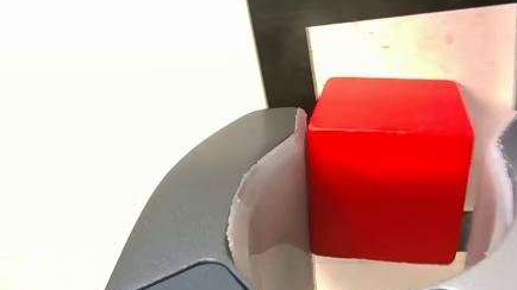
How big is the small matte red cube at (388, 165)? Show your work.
Actual span ≈ 5.4 cm
Edges: (383, 259), (393, 79)
Apparent span = sqrt((393 - 383)^2 + (259 - 79)^2) = 180 px
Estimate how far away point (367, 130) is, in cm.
11.3
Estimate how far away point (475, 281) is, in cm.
6.4
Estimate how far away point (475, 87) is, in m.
0.14
